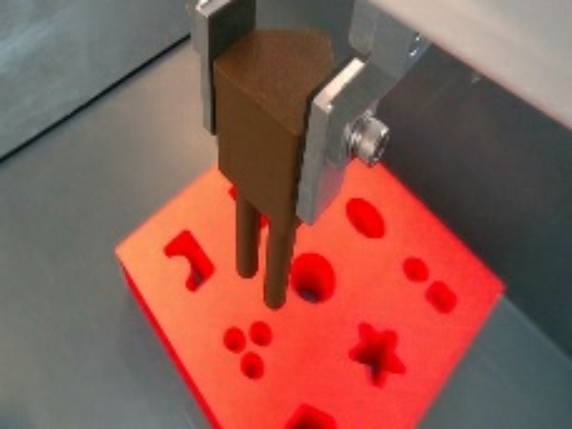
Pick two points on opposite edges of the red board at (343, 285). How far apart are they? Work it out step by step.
Actual span ≈ 22.9 cm
Opposite edges: (207, 413), (425, 209)
Apparent span = √((425 - 207)² + (413 - 209)²) = 299 px
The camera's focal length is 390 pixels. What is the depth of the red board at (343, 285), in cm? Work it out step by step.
Distance = focal length × actual span / apparent span = 390 × 22.9 / 299 = 29.9 cm
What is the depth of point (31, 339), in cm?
34.3
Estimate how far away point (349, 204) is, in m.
0.36
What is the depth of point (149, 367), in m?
0.34
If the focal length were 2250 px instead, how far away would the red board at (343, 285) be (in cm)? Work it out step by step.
Distance = focal length × actual span / apparent span = 2250 × 22.9 / 299 = 172.3 cm
